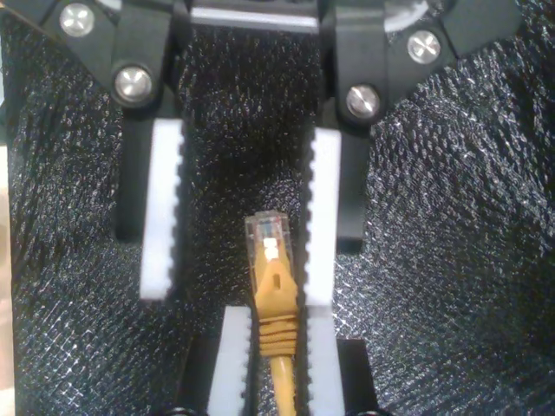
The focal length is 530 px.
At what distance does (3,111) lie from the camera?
495mm

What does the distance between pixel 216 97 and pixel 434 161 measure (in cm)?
21.0

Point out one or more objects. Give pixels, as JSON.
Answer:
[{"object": "clear plug", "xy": [265, 237]}]

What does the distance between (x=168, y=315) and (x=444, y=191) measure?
0.270m

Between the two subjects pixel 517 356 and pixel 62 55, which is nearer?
pixel 517 356

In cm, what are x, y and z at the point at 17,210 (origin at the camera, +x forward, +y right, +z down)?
(48.3, -24.1, 0.4)

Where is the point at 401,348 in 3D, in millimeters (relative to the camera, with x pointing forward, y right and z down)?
(459, 102, 123)

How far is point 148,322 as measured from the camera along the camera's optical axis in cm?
46.6

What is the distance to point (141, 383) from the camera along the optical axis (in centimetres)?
46.1

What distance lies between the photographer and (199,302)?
0.467m

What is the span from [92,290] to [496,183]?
0.374m

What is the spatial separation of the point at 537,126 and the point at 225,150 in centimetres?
28.7

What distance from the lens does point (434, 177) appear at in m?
0.483

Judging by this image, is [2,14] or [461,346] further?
[2,14]

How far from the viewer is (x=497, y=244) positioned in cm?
47.0

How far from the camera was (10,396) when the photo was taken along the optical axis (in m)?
0.467

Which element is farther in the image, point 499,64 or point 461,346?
point 499,64

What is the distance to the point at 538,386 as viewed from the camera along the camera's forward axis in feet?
1.482
